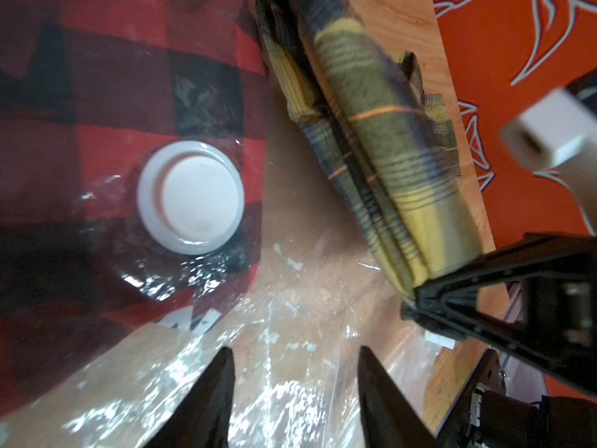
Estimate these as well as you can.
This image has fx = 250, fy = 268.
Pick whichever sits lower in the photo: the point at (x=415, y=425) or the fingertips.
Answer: the point at (x=415, y=425)
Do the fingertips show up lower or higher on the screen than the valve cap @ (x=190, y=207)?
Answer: lower
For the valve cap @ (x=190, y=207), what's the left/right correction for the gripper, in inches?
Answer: left by 2 inches
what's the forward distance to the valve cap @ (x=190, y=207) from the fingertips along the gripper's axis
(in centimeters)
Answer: 5 centimeters
